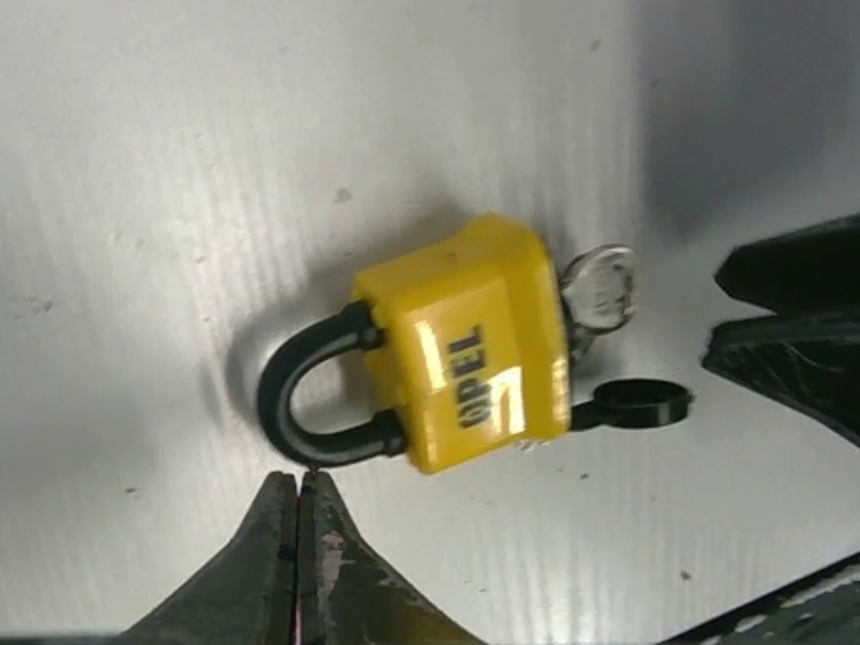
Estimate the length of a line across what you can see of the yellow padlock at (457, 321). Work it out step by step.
Physical size ~ 4.4 cm
Edge pixels: (441, 243), (484, 452)
Size in the image = sqrt((484 - 441)**2 + (452 - 243)**2) = 213 px
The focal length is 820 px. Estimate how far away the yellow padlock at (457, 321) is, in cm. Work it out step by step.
Depth = focal length * physical size / size in the image = 820 * 4.4 / 213 = 16.9 cm
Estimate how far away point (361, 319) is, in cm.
16.0
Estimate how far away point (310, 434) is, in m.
0.170
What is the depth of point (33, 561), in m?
0.168
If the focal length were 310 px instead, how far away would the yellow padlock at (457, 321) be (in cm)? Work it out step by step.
Depth = focal length * physical size / size in the image = 310 * 4.4 / 213 = 6.4 cm
